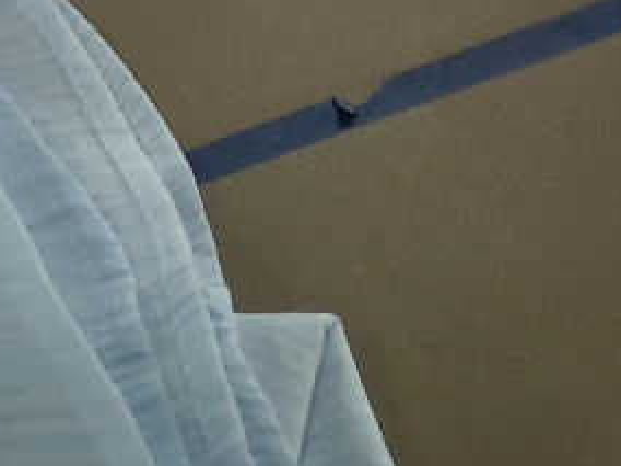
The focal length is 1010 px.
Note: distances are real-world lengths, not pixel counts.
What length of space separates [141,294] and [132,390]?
22 mm

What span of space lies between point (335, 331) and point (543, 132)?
0.217 ft

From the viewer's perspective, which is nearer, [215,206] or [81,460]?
[81,460]

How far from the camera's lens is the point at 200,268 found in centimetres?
21.6

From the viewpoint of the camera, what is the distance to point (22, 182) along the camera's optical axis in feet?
0.75

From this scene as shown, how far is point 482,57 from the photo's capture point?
0.797 feet

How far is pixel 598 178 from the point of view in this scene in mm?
226

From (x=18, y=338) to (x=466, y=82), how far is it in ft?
0.38

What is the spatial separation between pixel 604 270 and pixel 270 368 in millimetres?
71

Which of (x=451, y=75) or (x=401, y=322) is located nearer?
(x=401, y=322)

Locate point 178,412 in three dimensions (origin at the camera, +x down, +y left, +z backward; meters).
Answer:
(0.036, 0.026, -0.201)

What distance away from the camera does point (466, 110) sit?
0.23 metres

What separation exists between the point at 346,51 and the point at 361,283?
0.209 feet

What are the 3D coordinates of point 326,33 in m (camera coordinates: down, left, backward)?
(-0.048, -0.004, -0.250)

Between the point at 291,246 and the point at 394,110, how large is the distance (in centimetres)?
4.3

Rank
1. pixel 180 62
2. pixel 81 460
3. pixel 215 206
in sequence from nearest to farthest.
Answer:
pixel 81 460 → pixel 215 206 → pixel 180 62

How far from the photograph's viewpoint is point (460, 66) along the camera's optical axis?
0.24 meters

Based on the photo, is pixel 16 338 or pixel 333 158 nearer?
pixel 16 338

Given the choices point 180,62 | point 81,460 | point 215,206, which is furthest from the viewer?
point 180,62

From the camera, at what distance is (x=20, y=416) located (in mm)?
198

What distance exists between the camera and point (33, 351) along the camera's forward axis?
0.20 meters

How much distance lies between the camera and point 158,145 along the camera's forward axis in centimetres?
23.4

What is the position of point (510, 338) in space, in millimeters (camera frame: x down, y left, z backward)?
(21, -39, -207)
